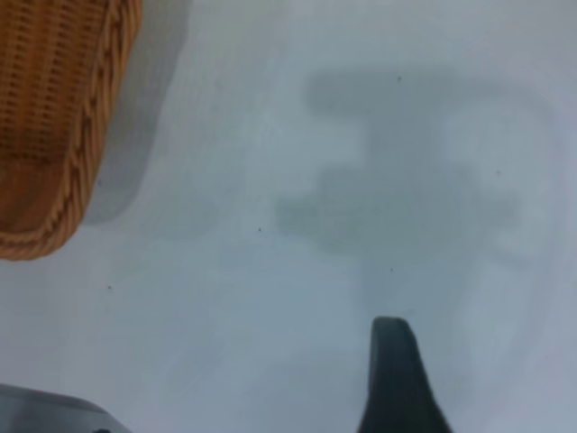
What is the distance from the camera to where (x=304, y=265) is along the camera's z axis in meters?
0.372

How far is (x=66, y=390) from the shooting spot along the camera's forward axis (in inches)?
15.31

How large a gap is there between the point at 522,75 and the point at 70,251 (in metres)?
0.313

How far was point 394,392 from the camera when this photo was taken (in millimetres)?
93

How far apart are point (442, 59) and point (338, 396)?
0.238 metres

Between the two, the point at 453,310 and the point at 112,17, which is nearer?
the point at 112,17

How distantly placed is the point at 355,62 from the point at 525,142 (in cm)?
12.1

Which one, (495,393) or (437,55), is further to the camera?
(495,393)

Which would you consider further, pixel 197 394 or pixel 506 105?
pixel 197 394

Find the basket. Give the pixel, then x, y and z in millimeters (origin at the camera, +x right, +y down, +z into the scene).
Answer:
(54,118), at (-139, -62, 336)

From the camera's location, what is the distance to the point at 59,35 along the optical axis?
1.082ft

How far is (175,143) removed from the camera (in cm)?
35.4

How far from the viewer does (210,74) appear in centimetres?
34.6

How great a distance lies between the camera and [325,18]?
0.340 metres

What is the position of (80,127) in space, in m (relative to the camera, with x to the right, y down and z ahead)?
(-0.098, -0.045, 0.267)

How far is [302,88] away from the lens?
0.348m

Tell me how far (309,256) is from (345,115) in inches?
3.80

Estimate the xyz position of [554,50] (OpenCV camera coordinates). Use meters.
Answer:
(0.169, -0.107, 0.345)
